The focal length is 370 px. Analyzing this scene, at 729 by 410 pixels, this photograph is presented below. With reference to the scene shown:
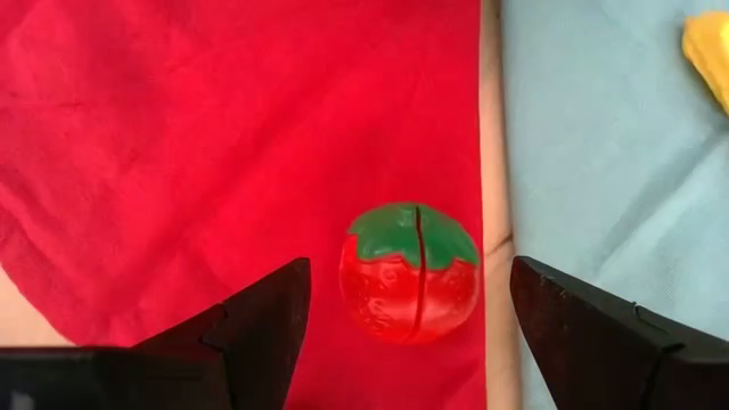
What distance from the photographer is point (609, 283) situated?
0.133 m

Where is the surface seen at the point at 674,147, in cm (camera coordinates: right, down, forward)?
(11.3, -2.3, 13.4)

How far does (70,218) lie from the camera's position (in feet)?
0.466

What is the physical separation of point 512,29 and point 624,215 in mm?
81

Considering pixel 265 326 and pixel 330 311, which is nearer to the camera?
pixel 265 326

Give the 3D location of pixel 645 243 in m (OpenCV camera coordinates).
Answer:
(0.101, 0.012, 0.133)

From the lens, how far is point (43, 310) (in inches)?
5.56

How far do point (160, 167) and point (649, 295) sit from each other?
0.189 m

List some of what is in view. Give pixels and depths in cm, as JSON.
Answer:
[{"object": "red cloth", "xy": [205, 148], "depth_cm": 14.1}, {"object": "red tomato", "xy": [411, 288], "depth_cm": 10.2}]

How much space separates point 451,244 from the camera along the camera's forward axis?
10.7cm

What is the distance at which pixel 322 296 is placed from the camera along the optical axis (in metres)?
0.137

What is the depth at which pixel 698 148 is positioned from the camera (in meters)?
0.133

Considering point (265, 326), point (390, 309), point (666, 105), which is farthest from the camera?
point (666, 105)

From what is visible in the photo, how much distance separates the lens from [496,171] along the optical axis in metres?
0.139

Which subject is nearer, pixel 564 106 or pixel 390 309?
pixel 390 309

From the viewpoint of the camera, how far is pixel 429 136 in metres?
0.137

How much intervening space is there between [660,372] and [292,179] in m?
0.117

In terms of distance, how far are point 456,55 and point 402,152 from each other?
0.136ft
